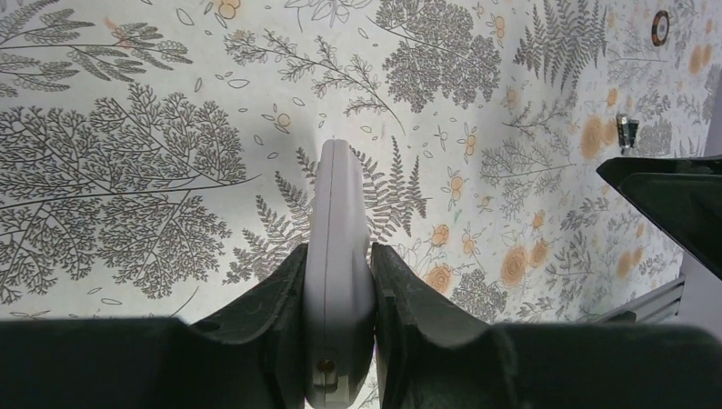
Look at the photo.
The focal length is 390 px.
The camera is separated from point (313, 267) by 11 cm.
Seen from the camera, point (679, 262) lies at a depth of 67 cm.
By my estimate, point (149, 124) is 19 cm from the camera.
Between point (225, 311) and point (465, 246), the one more in the foreground is point (225, 311).
Along the camera's viewing axis, point (265, 257) is 23 cm out.
By my estimate, point (65, 89) is 17 cm from the camera.
A string stretched from point (265, 257) to point (225, 311) would measure 15 cm.
The segment joining point (465, 246) and point (679, 262) has a length of 57 cm.
